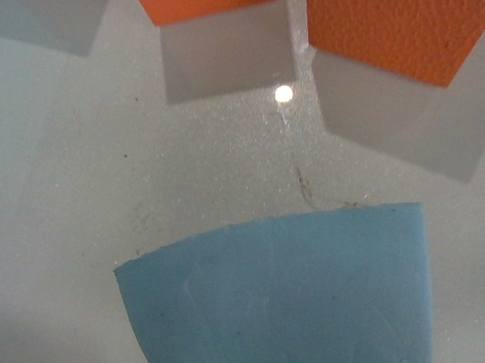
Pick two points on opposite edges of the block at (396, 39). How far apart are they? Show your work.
Actual span ≈ 6.3 cm
Edges: (309, 39), (477, 39)
Apparent span = 477 − 309 = 168 px
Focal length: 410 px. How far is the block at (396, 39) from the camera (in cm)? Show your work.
Depth = focal length × actual span ÷ apparent span = 410 × 6.3 ÷ 168 = 15.4 cm
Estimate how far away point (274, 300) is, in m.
0.074
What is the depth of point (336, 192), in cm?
16.5
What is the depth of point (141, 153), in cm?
18.4
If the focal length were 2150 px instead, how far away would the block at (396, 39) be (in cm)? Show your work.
Depth = focal length × actual span ÷ apparent span = 2150 × 6.3 ÷ 168 = 80.6 cm
